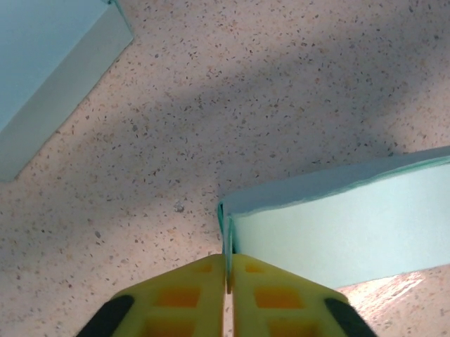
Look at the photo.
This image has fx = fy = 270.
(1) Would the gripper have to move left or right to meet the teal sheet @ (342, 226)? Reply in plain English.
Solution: Compared with the jaws, the teal sheet @ (342, 226) is off to the right.
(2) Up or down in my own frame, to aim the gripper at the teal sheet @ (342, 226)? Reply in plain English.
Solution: To aim directly at the teal sheet @ (342, 226), the end effector must shift, in its own frame, down.
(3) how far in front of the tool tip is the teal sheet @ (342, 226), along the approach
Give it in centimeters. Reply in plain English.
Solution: The gripper's remaining advance to be level with the teal sheet @ (342, 226) is 9.3 cm.
